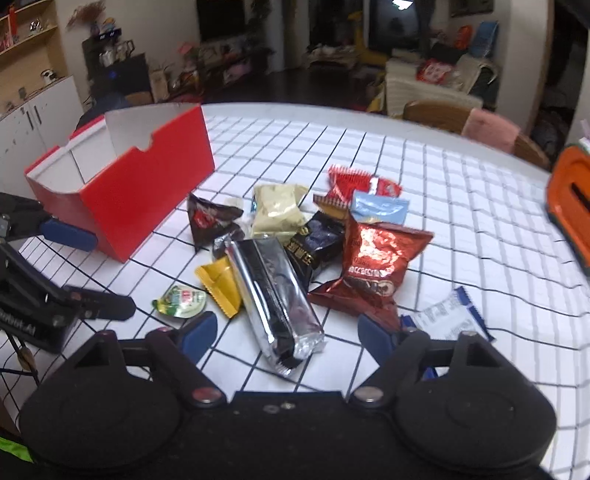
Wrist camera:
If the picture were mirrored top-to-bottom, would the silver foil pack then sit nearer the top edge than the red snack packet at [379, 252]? yes
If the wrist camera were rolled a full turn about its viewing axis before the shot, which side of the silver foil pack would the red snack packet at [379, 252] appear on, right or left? right
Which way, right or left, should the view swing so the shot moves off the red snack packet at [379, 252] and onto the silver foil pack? left
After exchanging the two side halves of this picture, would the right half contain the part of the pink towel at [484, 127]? no
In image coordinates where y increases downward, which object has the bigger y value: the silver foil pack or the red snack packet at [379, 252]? the silver foil pack
